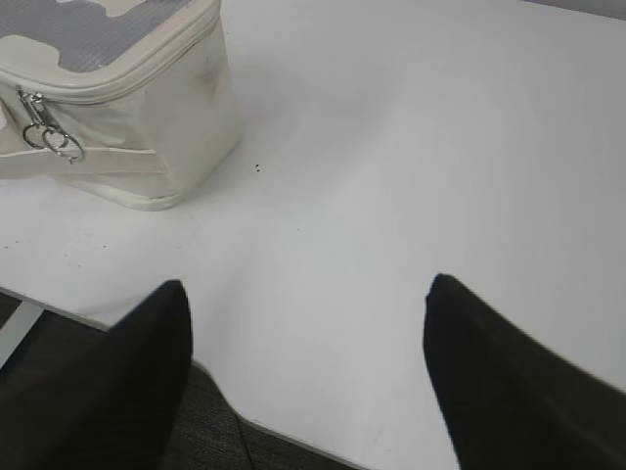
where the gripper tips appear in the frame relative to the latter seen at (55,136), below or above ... below
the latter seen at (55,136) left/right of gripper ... left
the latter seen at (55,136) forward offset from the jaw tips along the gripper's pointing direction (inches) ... 10.6
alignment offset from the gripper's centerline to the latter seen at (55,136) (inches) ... left: 7.5; down: 0.9
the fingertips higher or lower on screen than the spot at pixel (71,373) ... higher
